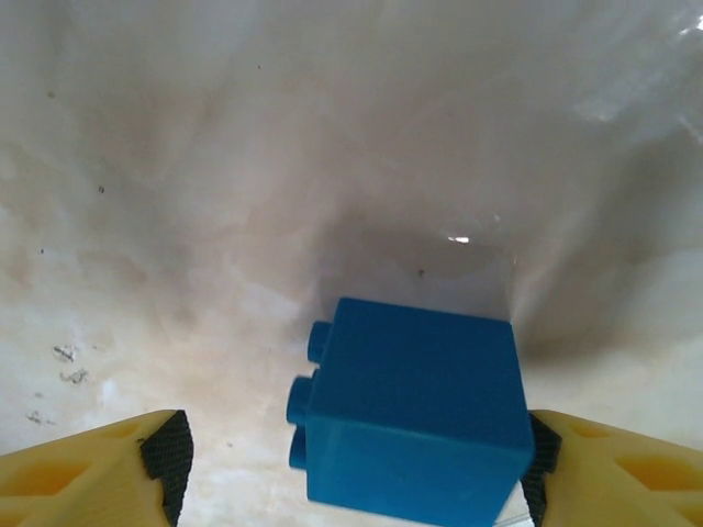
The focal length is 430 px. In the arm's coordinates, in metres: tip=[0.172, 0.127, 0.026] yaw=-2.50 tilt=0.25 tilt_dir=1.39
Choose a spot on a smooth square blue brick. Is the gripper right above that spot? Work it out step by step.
Smooth square blue brick: at (411, 417)
Going straight down, the gripper lands at: (354, 431)
Gap right in the picture: about 0.011 m
Gap up in the picture: about 0.022 m
Picture right, in the arm's axes = (cos(yaw), sin(yaw)) = (cos(-2.50), sin(-2.50)) = (-0.801, -0.598)
Picture up, in the arm's axes = (-sin(yaw), cos(yaw)) = (0.598, -0.801)
Move = gap right * picture right + gap up * picture up = 0.011 * (-0.801, -0.598) + 0.022 * (0.598, -0.801) = (0.004, -0.024) m
New position = tip + move = (0.172, 0.127) + (0.004, -0.024) = (0.176, 0.103) m
Distance to move = sqrt(0.004^2 + (-0.024)^2) = 0.024 m
Lined up (within 0.02 m)? 0.024 >= 0.02, so no
